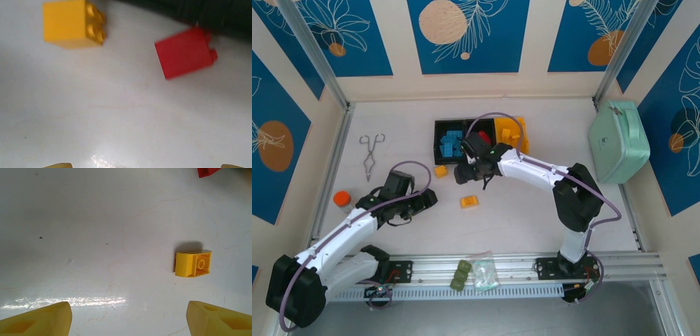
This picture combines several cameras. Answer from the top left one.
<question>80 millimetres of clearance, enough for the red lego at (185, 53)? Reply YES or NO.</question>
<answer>YES</answer>
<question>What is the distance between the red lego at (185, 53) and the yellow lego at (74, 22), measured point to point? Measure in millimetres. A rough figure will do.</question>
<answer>approx. 90 millimetres</answer>
